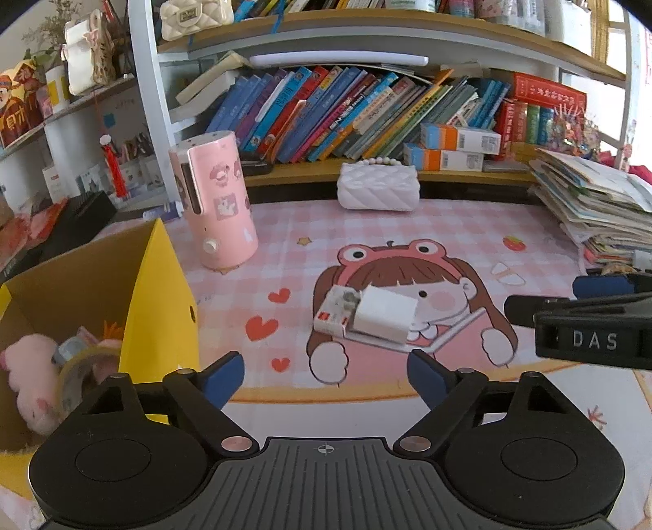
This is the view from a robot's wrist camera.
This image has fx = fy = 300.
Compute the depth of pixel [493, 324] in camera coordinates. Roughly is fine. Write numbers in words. eleven inches
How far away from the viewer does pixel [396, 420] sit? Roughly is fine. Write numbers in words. eight inches
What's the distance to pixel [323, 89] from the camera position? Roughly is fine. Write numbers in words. eighteen inches
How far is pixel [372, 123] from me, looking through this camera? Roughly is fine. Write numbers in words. twenty inches
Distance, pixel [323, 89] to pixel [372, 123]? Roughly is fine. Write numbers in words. four inches
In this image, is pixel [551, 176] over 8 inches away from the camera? yes
